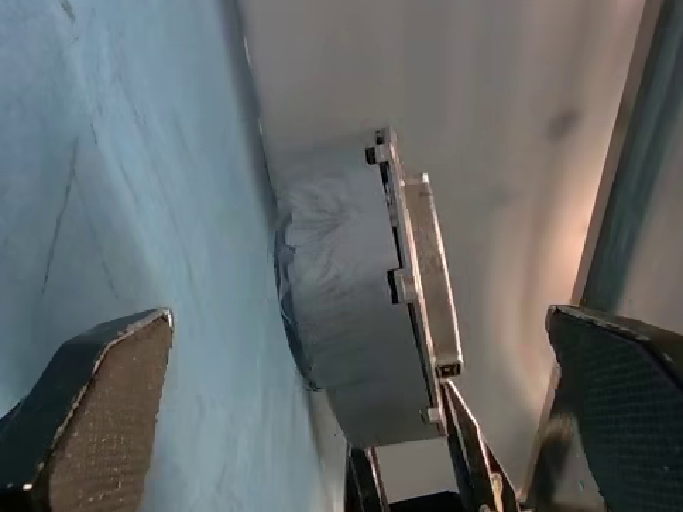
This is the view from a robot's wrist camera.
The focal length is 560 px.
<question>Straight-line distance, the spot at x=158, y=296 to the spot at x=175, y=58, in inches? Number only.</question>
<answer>6.1</answer>
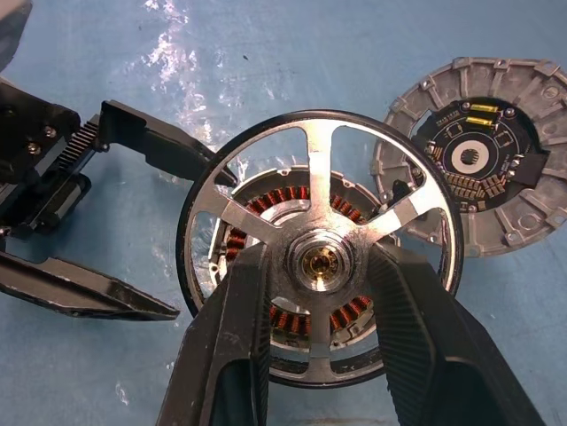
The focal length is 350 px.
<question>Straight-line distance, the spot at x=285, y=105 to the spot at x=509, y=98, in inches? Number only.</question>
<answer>5.6</answer>
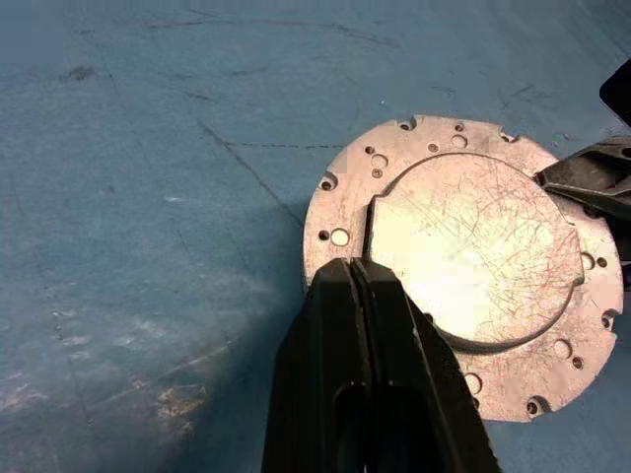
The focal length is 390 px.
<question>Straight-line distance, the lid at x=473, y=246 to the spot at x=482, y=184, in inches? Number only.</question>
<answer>0.8</answer>
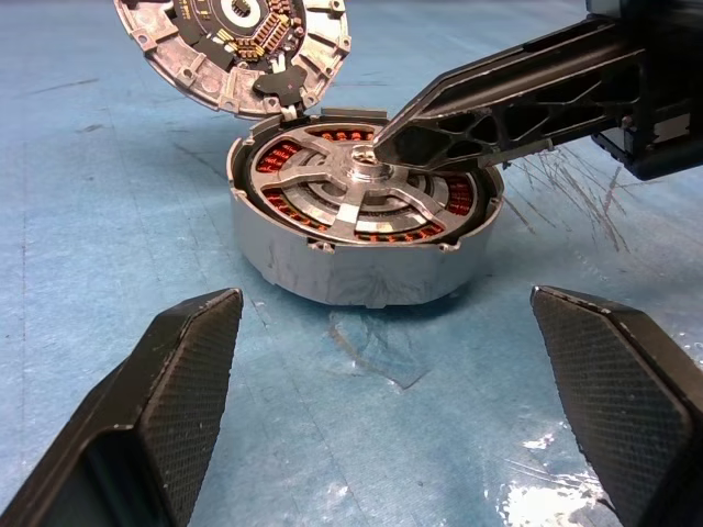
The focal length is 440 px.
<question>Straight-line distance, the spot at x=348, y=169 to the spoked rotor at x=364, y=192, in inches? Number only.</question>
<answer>0.5</answer>
